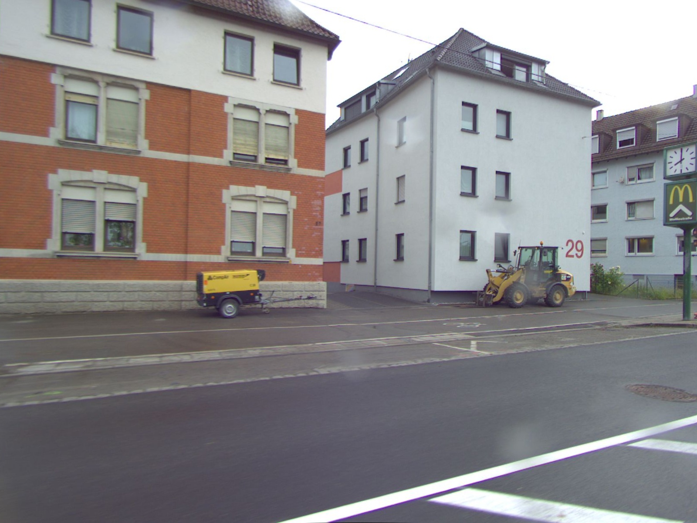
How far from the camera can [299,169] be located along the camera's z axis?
628 inches

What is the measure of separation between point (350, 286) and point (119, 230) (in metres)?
14.2

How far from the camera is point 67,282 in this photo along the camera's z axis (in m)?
13.0

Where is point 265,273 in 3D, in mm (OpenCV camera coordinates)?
(-2969, 404, 15425)

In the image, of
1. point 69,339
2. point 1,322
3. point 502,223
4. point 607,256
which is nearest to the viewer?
point 69,339

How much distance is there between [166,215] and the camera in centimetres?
1424

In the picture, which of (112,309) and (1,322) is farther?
(112,309)

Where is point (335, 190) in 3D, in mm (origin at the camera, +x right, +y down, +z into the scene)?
(-842, -4395, 27608)

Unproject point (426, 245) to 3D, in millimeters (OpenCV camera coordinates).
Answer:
(3506, -677, 19159)

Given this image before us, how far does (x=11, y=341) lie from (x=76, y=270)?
4.82 metres

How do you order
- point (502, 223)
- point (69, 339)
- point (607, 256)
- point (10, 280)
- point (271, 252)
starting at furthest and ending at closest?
1. point (607, 256)
2. point (502, 223)
3. point (271, 252)
4. point (10, 280)
5. point (69, 339)

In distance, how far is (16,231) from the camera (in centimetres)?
1268

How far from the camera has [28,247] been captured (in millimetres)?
12808

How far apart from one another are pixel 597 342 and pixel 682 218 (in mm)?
6523

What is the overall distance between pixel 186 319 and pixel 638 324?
13208 mm

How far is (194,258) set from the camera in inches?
571

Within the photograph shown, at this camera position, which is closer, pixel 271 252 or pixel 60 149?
pixel 60 149

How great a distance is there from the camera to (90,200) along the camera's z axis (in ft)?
44.4

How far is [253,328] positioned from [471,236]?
12.1 m

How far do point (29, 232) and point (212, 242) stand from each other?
16.6 feet

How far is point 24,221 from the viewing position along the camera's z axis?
1276 centimetres

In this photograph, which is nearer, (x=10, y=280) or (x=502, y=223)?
(x=10, y=280)

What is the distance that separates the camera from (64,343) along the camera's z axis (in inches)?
342
